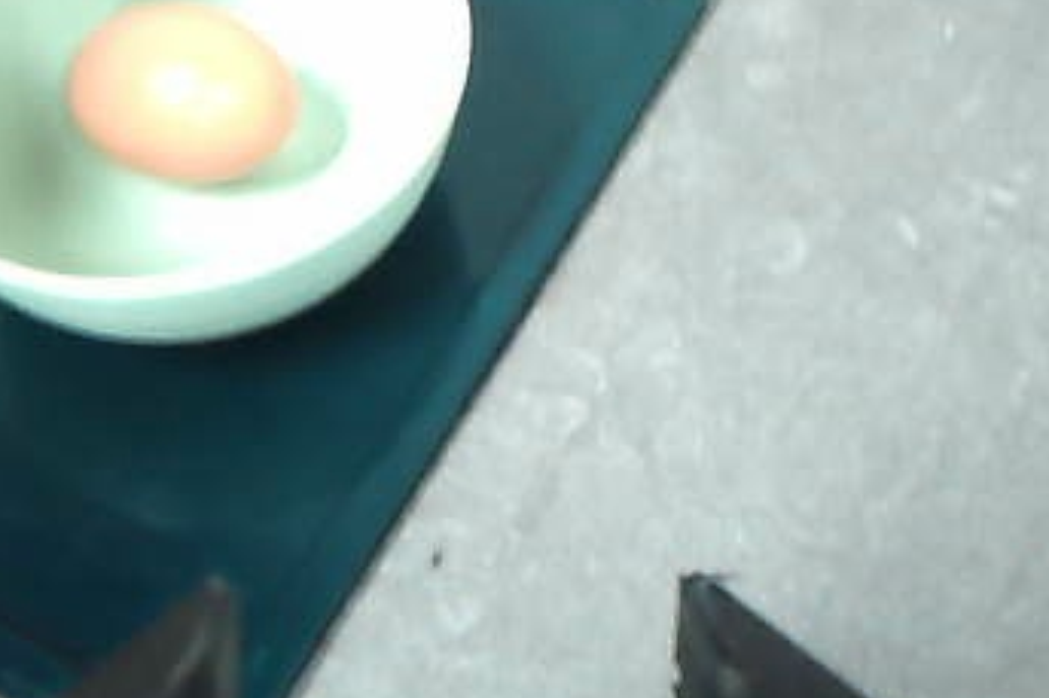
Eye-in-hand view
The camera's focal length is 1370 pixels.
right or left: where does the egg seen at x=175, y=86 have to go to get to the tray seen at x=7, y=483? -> left
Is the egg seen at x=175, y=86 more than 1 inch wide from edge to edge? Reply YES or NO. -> YES.
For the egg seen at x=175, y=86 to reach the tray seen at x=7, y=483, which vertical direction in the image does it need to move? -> down
